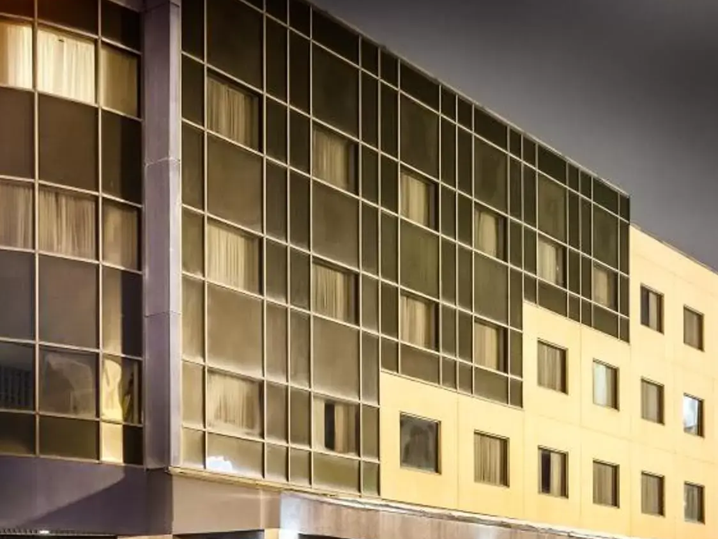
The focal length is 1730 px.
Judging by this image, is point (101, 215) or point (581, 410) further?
point (581, 410)

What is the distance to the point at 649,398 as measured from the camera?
60.9m

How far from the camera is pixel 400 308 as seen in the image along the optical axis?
4490 cm

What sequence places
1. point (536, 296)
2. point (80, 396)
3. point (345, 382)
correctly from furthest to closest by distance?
1. point (536, 296)
2. point (345, 382)
3. point (80, 396)

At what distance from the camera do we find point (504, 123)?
51.5m

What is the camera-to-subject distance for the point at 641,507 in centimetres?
5929

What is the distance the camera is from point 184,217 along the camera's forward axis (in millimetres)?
36447

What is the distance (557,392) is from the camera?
53.8 m

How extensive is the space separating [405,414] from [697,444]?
22895mm

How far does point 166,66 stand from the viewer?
36.3 meters

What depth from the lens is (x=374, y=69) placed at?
4428 centimetres

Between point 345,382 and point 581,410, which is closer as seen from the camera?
point 345,382

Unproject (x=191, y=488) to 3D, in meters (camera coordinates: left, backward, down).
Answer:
(3.42, -35.15, 4.46)

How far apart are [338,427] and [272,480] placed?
11.7 ft

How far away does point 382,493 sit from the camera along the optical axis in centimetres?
4335

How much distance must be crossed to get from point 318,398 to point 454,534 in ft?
15.2

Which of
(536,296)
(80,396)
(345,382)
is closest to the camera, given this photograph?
(80,396)

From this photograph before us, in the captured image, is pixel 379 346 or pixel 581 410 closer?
pixel 379 346

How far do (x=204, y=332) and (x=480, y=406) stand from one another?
13.9 m

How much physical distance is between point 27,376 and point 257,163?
26.5 feet

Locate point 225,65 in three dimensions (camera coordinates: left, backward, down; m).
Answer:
(2.95, -38.27, -4.52)

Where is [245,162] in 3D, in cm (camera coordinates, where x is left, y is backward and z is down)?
(254, -3880, -241)

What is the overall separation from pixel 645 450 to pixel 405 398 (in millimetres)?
17545
